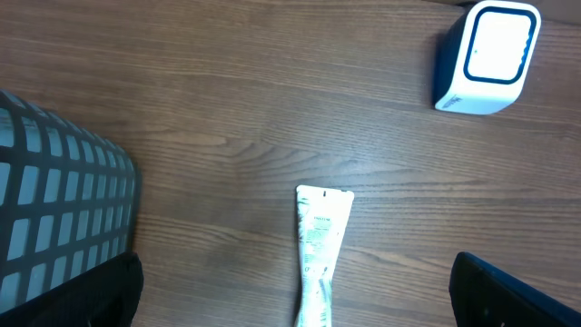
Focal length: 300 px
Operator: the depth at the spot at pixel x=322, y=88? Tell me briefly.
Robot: Depth: 43 centimeters.
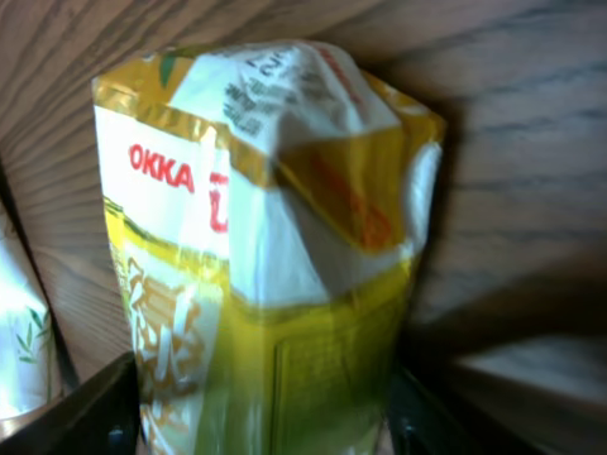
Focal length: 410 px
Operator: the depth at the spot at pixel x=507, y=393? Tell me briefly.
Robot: Depth: 9 centimeters.
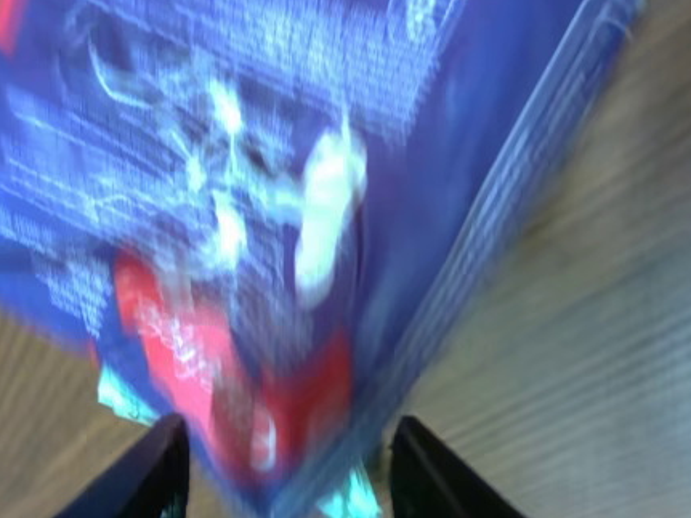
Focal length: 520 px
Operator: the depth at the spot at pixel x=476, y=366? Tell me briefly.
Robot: Depth: 17 centimeters.
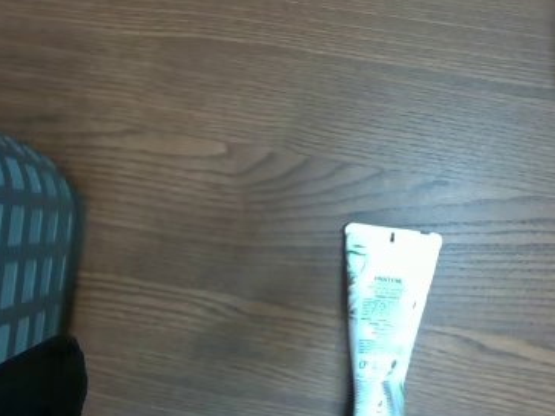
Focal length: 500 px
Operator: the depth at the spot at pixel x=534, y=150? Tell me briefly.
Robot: Depth: 39 centimeters.
